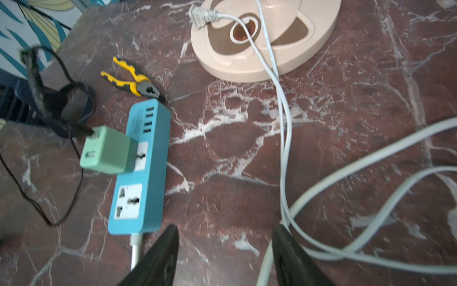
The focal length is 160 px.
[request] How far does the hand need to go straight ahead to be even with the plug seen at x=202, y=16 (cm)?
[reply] Something like 23.7 centimetres.
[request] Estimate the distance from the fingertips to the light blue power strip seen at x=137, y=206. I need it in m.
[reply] 0.129 metres away.
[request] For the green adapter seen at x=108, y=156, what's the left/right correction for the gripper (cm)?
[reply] 12.2 centimetres left to line up with the green adapter seen at x=108, y=156.
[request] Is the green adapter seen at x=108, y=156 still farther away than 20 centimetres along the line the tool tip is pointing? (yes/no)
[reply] no
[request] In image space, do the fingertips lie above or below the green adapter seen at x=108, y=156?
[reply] The fingertips appear below the green adapter seen at x=108, y=156 in the image.
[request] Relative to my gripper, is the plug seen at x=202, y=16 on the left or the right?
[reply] I'm going with left.
